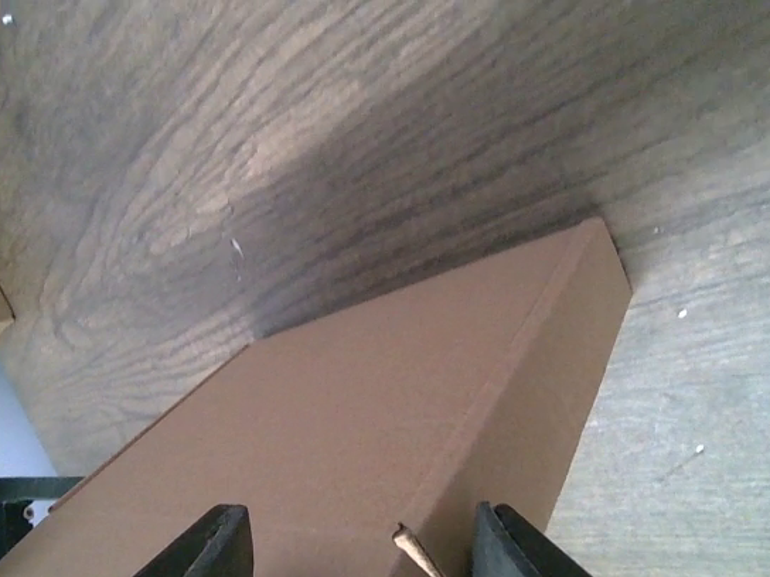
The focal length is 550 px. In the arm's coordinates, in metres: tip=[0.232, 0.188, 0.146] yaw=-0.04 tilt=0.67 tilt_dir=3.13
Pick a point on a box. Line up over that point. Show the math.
Box: pixel (438, 396)
Spot straight below the gripper: (361, 538)
Gap right in the picture ≈ -0.009 m (measured parallel to the ground, though from here the point appears right of the landing spot)
Gap up in the picture ≈ 0.006 m
Picture right, in the arm's axes = (cos(yaw), sin(yaw)) = (cos(-0.04), sin(-0.04)) = (0.999, -0.040)
Picture up, in the arm's axes = (-sin(yaw), cos(yaw)) = (0.040, 0.999)
Move = gap right * picture right + gap up * picture up = -0.009 * (0.999, -0.040) + 0.006 * (0.040, 0.999) = (-0.009, 0.006) m
Goal = tip + move = (0.232, 0.188) + (-0.009, 0.006) = (0.223, 0.194) m
Length of the move = sqrt((-0.009)^2 + 0.006^2) = 0.011 m
Lined up already (within 0.02 m)? 0.011 < 0.02, so yes
